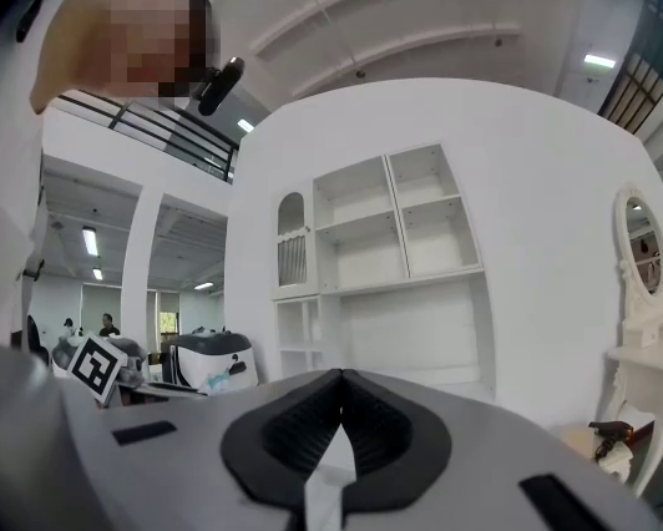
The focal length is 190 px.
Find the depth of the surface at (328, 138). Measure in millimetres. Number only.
1413

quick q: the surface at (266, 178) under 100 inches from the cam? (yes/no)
Yes.

